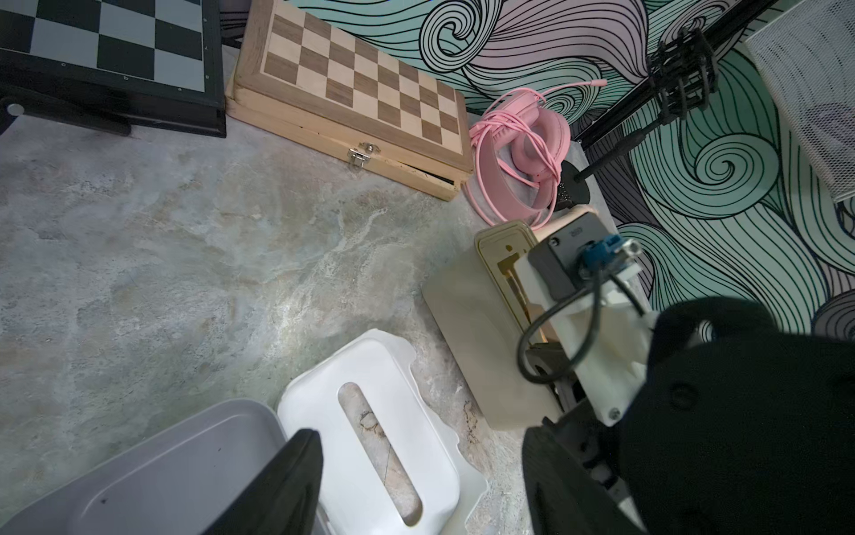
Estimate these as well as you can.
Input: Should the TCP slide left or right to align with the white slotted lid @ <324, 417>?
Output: left
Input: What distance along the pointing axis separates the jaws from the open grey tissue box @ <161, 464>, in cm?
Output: 6.8
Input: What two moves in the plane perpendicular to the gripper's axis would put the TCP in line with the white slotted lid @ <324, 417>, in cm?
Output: left 8.6 / down 14.0
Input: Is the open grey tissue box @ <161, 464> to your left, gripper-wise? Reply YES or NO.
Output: YES.
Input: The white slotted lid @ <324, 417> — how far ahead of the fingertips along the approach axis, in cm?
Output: 12.2
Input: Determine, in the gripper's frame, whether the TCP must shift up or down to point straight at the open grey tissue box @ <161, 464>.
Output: down
